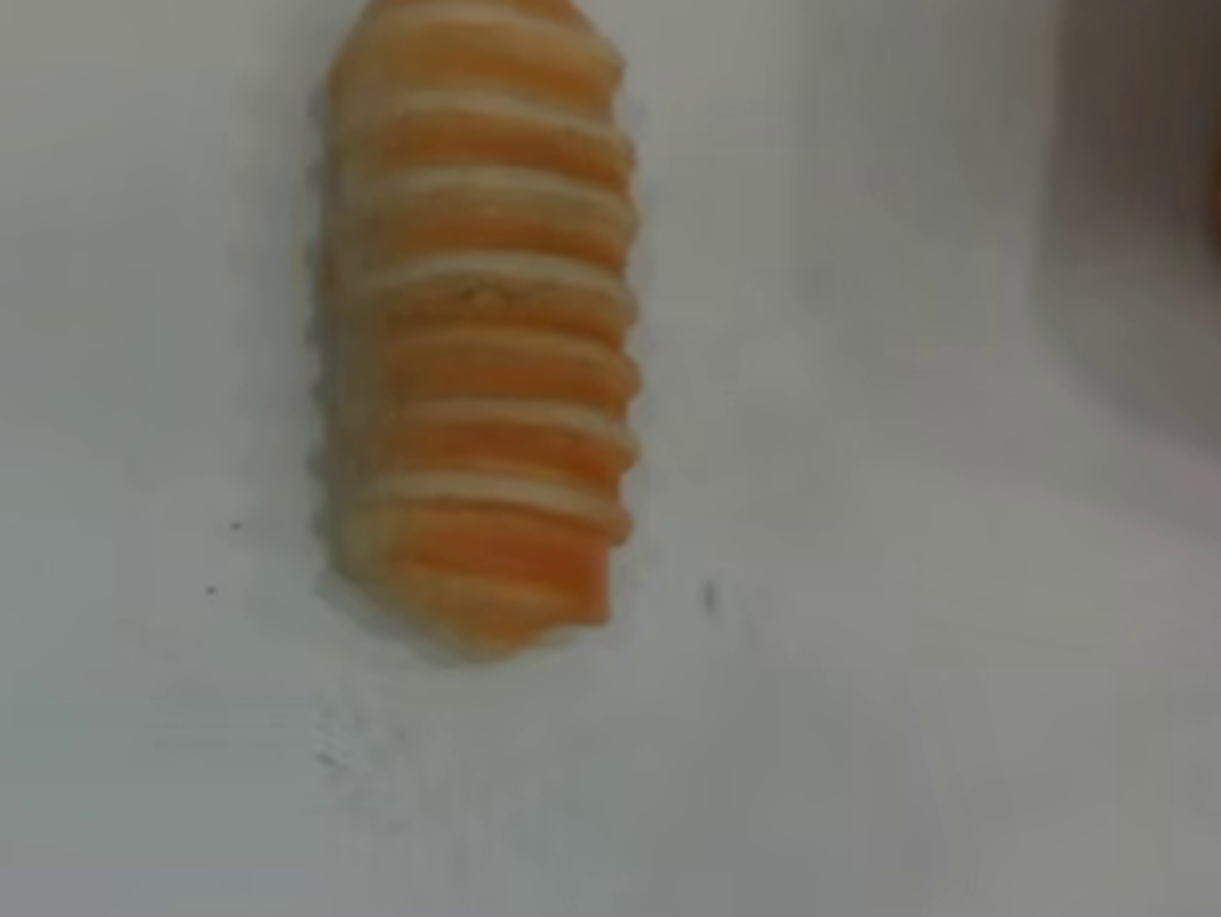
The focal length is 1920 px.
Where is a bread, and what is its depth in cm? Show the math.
Pixel: (484, 218)
Edge pixels: (331, 305), (632, 300)
Size in pixels = √((632 − 331)² + (305 − 300)²) = 301 px
Physical size ≈ 6.2 cm
Depth = focal length × physical size / size in pixels = 1920 × 6.2 / 301 = 39.5 cm
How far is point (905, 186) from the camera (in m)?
0.45
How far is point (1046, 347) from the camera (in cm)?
44.6
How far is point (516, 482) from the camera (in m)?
0.37
